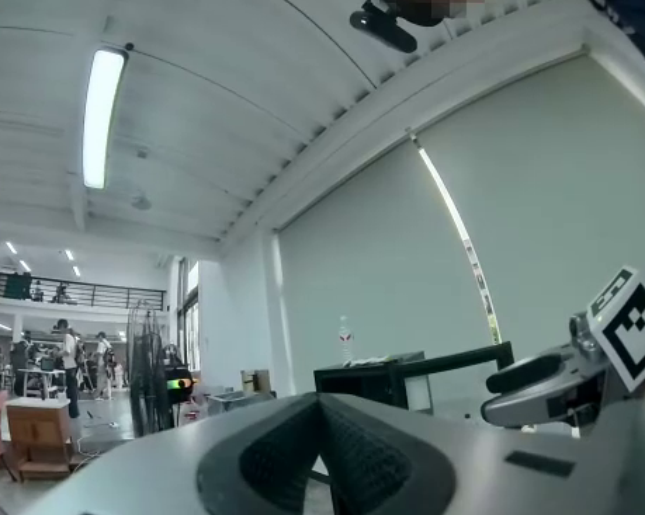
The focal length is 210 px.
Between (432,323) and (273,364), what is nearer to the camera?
(432,323)

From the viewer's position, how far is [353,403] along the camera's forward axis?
88mm

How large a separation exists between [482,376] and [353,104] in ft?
7.013

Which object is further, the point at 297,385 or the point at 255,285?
the point at 255,285

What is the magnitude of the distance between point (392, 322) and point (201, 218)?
276.6 cm

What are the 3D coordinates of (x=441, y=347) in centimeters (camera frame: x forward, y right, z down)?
(117.4, 76.6, 55.2)

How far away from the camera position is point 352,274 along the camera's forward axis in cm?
177.9

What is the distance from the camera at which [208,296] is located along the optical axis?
3525 millimetres

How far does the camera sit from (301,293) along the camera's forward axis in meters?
2.166

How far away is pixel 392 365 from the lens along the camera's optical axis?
61.1 cm

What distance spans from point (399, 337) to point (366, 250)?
0.736 m

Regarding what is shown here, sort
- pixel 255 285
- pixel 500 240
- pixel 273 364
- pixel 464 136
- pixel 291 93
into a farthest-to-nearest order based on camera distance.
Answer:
pixel 255 285
pixel 273 364
pixel 291 93
pixel 464 136
pixel 500 240

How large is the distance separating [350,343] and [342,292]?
836mm

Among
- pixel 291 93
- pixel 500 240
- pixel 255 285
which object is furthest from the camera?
pixel 255 285

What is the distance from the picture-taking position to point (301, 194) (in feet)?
7.468

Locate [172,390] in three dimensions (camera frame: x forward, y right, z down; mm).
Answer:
(683, -652, 563)

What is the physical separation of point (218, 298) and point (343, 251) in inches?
94.56

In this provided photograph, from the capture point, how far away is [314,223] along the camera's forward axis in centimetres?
225.2

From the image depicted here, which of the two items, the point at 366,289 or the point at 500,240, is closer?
the point at 500,240

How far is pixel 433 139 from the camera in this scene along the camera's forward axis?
148.0cm

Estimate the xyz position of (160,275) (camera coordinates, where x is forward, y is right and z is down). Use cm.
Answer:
(545.3, -488.9, 44.1)

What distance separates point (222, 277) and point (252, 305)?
113.4 cm

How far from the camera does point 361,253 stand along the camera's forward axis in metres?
1.759
